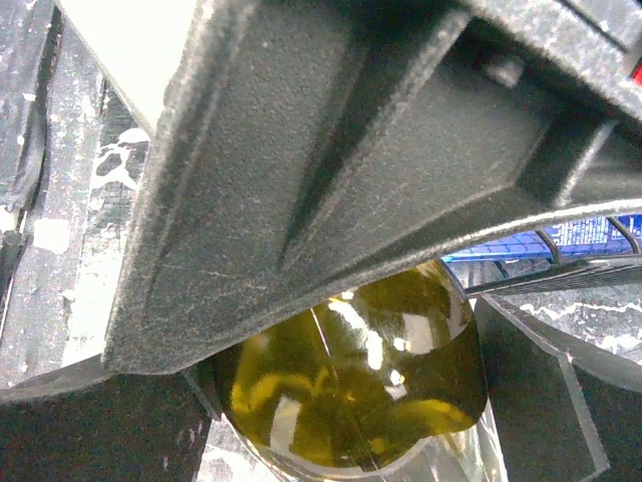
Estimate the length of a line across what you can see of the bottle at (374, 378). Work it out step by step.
Physical size ~ 6.2 cm
Edge pixels: (248, 442), (476, 328)
Size in the image = sqrt((476 - 248)**2 + (442 - 328)**2) = 255 px
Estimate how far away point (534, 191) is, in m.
0.073
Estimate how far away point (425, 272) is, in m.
0.108
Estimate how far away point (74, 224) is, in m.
0.248
